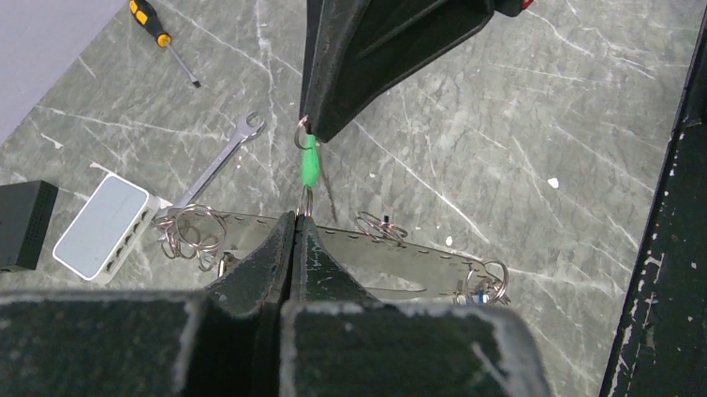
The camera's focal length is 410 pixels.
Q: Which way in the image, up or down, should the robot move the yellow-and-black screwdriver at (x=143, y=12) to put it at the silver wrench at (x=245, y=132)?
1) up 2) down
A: 2)
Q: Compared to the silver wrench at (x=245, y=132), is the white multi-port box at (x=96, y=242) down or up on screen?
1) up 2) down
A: 2)
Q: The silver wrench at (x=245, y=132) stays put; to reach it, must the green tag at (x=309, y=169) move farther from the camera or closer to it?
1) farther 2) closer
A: 1)
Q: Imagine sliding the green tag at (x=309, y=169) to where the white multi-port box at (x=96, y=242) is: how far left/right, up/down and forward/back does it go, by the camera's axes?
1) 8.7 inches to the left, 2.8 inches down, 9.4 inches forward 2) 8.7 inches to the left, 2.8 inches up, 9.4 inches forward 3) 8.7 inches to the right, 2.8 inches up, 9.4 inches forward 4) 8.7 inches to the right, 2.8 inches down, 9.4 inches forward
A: 1)
